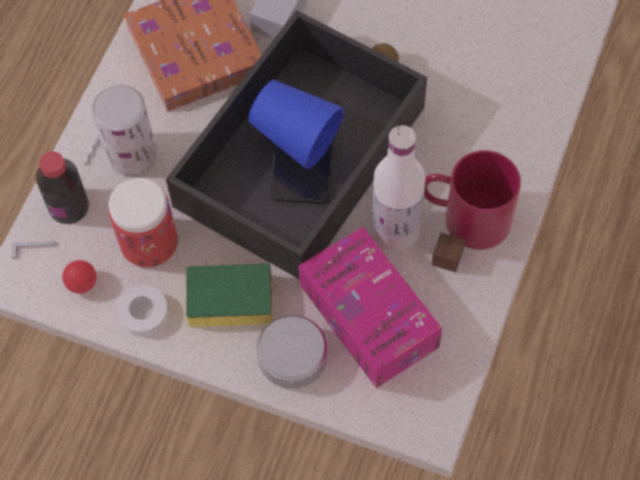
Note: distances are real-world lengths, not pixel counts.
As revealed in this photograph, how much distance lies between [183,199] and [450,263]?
1.124ft

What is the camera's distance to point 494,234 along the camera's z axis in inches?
67.06

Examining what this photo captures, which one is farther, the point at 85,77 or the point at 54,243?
the point at 85,77

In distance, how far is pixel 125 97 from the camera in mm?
1703

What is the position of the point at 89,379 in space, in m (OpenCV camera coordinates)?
(-0.448, 0.271, 2.676)

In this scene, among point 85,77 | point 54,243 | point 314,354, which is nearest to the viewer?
point 314,354

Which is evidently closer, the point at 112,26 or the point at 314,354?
the point at 314,354

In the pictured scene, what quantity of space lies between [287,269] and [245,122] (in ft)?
0.75

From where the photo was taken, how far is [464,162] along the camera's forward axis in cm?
168.7

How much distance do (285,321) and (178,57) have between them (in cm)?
41.1

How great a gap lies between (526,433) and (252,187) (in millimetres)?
1054

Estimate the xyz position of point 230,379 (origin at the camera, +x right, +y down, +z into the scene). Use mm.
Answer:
(-108, 169, 1665)

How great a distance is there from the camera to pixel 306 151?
1.72 m

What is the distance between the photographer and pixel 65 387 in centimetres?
266.9

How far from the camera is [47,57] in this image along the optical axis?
3.01 metres

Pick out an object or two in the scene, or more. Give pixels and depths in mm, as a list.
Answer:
- bottle [398, 193]: 1608 mm
- can [124, 129]: 1687 mm

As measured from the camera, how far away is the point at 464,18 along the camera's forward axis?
1894mm

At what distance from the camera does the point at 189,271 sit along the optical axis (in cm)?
169.2
